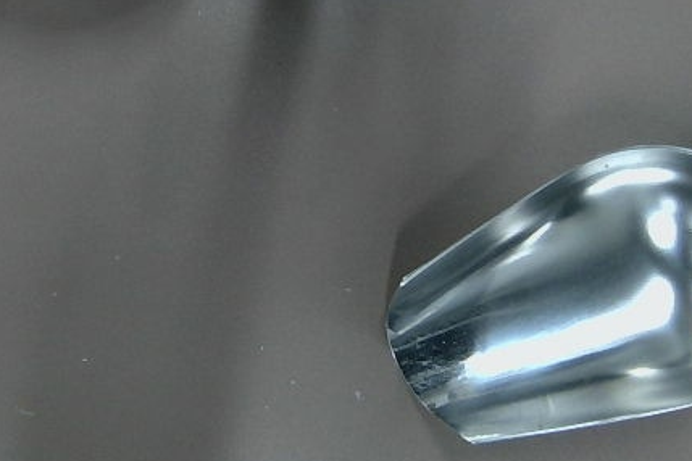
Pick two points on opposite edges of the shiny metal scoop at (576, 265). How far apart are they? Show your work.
Physical size ≈ 9.8 cm
Edges: (561, 178), (604, 422)
Size in the image = sqrt((604 - 561)^2 + (422 - 178)^2) = 248 px
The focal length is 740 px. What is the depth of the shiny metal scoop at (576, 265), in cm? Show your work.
Depth = focal length * physical size / size in the image = 740 * 9.8 / 248 = 29.2 cm
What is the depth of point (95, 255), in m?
0.321
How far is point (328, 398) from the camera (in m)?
0.315
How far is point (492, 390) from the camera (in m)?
0.302
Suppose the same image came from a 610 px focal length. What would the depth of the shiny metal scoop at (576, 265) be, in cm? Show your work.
Depth = focal length * physical size / size in the image = 610 * 9.8 / 248 = 24.1 cm
